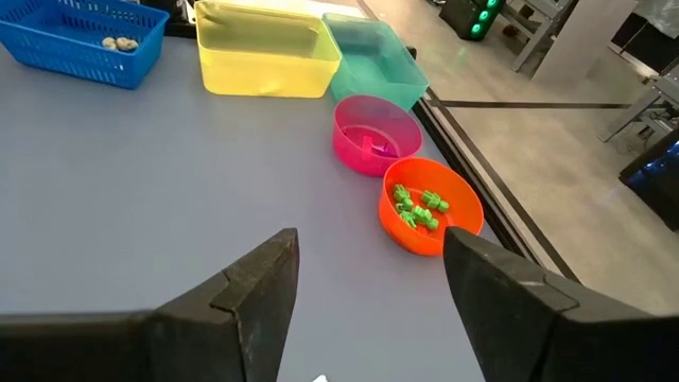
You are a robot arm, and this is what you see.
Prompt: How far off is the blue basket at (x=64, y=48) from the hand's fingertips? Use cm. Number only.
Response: 43.9

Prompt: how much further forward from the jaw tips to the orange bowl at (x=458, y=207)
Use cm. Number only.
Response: 28.2

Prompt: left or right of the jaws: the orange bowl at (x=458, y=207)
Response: right

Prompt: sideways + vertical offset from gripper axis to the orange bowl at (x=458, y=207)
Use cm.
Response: 13.3 right and 11.2 down

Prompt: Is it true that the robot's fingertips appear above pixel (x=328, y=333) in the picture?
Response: yep

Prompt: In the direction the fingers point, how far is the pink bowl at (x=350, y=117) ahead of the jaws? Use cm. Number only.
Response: 37.9

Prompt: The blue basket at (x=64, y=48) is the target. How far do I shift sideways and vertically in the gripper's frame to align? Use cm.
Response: 31.0 left and 6.7 up

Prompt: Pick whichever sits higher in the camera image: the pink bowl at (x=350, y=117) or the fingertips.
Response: the pink bowl at (x=350, y=117)

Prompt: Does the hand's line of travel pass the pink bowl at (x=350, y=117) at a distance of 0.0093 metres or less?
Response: nope

